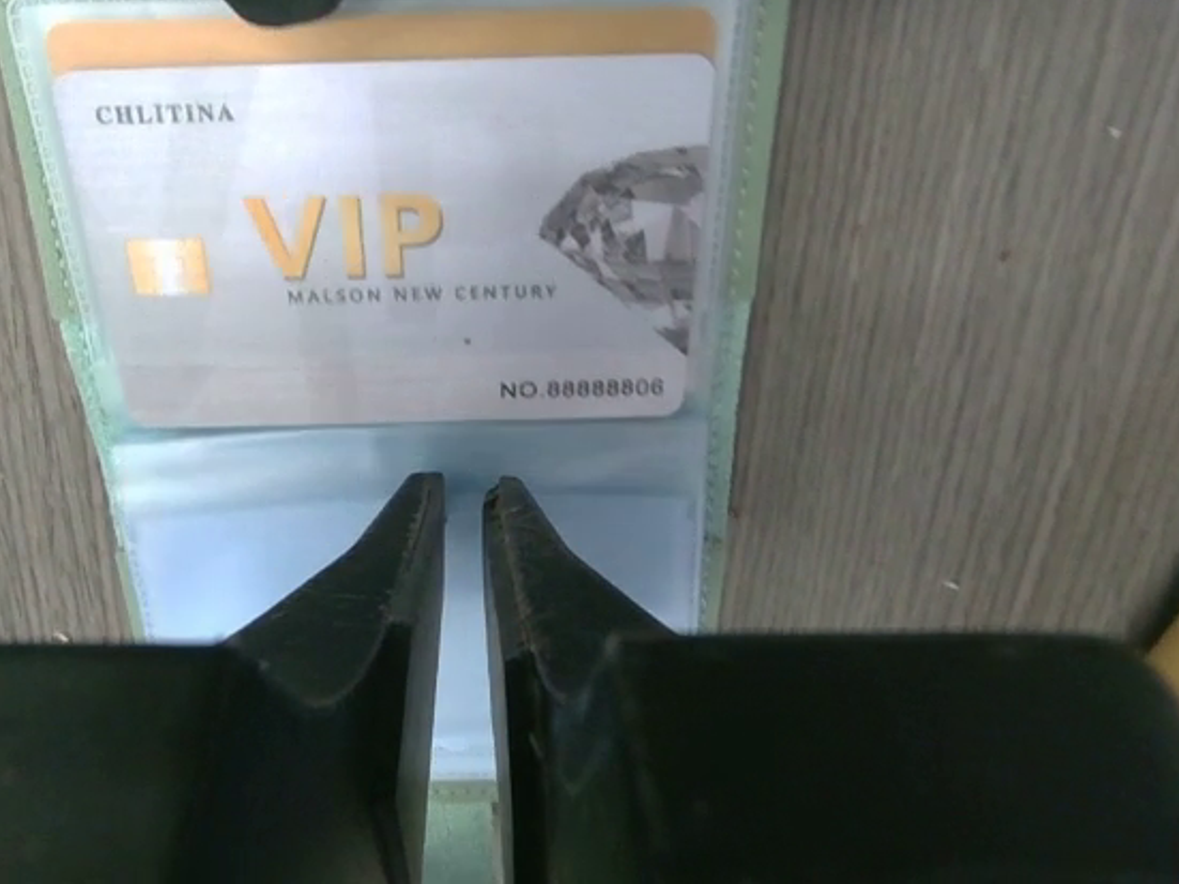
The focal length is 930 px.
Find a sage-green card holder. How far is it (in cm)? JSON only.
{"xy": [396, 210], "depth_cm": 13.2}
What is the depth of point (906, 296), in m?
0.143
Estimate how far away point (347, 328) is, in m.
0.139
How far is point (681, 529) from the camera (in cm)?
15.6
